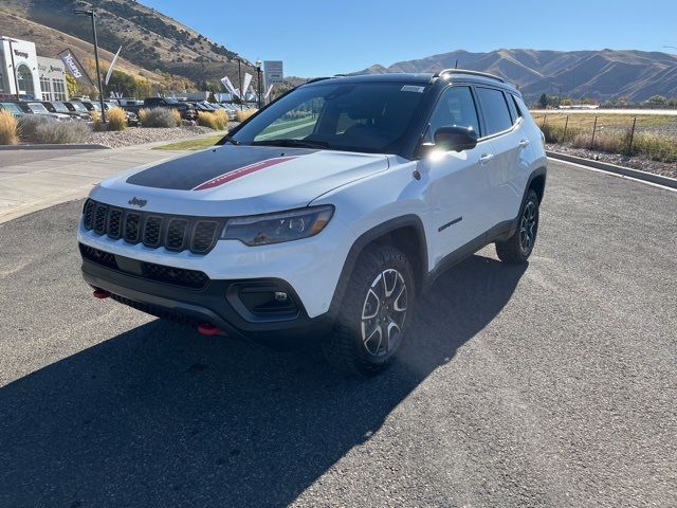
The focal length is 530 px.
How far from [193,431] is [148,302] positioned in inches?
28.4

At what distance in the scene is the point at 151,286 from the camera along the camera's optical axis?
279cm

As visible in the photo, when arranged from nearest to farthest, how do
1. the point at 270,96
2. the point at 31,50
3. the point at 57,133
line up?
the point at 57,133 < the point at 270,96 < the point at 31,50

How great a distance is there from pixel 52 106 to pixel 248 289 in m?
34.9

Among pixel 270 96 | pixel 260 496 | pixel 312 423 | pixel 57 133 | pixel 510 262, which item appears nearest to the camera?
pixel 260 496

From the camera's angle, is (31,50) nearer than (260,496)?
No

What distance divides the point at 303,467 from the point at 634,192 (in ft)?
33.7

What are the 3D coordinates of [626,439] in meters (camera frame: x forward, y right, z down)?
(2.76, 1.50, 0.97)

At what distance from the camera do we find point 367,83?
4.24 metres

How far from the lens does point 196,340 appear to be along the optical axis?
3842mm

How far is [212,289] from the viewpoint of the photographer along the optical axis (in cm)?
262

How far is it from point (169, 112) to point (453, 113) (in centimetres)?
2539

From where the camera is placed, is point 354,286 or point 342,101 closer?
point 354,286

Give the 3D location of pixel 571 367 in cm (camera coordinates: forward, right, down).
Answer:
(350, 154, 75)

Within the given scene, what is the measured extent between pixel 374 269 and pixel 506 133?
2481 mm

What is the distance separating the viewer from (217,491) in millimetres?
2369

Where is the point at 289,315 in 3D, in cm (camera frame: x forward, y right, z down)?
(267, -25, 31)

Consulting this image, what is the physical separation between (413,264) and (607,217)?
5.90 meters

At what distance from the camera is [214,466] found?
2.53 m

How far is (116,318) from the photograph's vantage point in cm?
424

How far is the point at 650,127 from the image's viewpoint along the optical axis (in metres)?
29.5

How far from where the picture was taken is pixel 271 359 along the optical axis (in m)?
3.58

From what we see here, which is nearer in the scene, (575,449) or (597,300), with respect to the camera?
(575,449)
